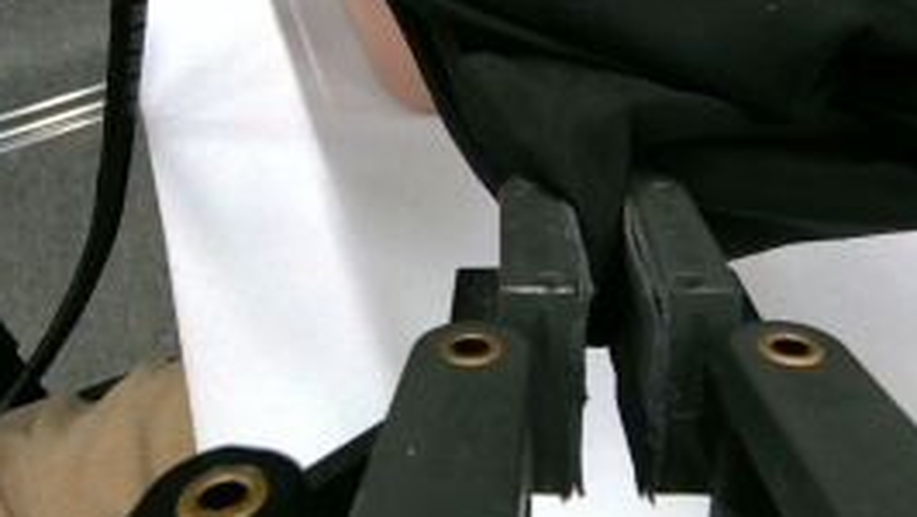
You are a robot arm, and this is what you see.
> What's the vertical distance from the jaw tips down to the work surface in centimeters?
12.3
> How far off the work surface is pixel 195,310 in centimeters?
0.0
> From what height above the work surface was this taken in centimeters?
21.7
